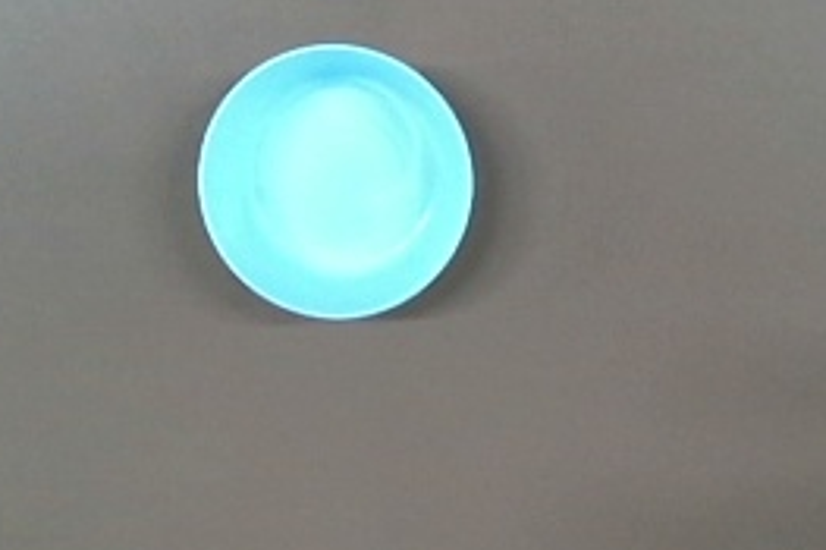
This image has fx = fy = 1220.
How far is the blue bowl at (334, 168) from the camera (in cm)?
53.9
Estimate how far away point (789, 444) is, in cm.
58.8
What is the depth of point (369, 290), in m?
0.556
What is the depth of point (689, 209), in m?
0.571
